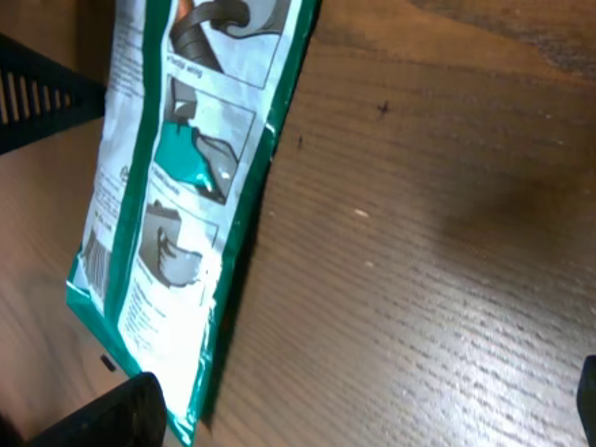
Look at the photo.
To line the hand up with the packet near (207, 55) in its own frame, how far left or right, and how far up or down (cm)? The alignment correction needed for the packet near (207, 55) in the end effector's frame is 6.0 cm to the left and 6.7 cm up.
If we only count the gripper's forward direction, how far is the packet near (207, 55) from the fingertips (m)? About 0.111 m along the axis.
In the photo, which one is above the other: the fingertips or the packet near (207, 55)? In the photo, the packet near (207, 55) is above the fingertips.
